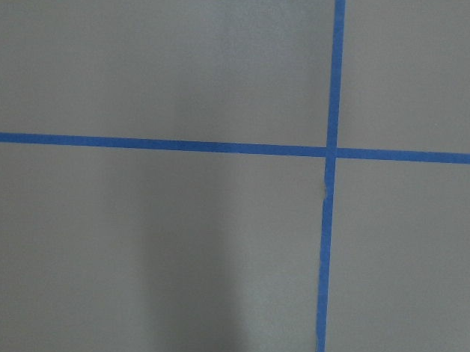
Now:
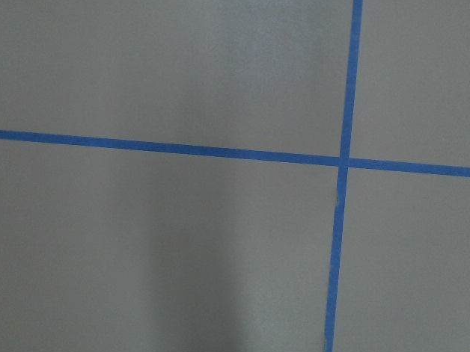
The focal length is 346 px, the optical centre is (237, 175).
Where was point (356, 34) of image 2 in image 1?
[341, 15]
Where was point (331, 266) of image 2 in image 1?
[321, 261]
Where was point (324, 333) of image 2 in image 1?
[316, 331]
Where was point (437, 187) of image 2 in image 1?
[430, 175]
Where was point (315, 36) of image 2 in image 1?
[297, 19]
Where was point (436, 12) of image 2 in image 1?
out of view
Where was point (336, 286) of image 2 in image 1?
[327, 282]
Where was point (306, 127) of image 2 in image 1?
[290, 116]
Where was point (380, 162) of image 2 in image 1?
[370, 151]
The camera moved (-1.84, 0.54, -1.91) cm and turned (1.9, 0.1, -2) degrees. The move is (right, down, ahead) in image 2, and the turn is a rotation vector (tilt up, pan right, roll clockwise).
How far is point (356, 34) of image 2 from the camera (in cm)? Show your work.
Match in image 1: (341, 15)
Lens distortion: small
With the camera's turn undone = (341, 15) rotated by (-1.9, -0.1, 2) degrees = (344, 32)
Shift in x = 344 - 356 = -12 px
Pixels from centre = 344 - 237 = 107 px
Depth = (focal length * move right - pixels from centre * move ahead) / shift = (346 * (-1.84) - 107 * (-1.91)) / (-12) = (-636.64 - (-204.37)) / (-12) = -432.27 / (-12) = 36.0 cm
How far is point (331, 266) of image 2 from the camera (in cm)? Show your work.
Match in image 1: (321, 261)
Lens distortion: small
With the camera's turn undone = (321, 261) rotated by (-1.9, -0.1, 2) degrees = (318, 276)
Shift in x = 318 - 331 = -13 px
Pixels from centre = 318 - 237 = 81 px
Depth = (focal length * move right - pixels from centre * move ahead) / shift = (346 * (-1.84) - 81 * (-1.91)) / (-13) = (-636.64 - (-154.71)) / (-13) = -481.93 / (-13) = 37.1 cm
